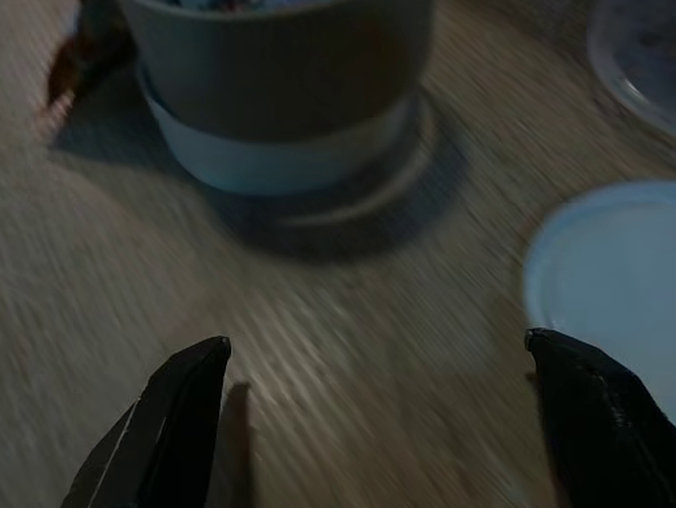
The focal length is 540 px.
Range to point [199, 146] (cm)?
14.0 cm
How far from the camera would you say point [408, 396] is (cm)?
11.6 cm
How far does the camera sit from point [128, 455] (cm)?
7.2 cm
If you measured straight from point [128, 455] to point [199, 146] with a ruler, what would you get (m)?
0.088 m
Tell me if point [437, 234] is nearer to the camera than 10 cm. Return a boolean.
false
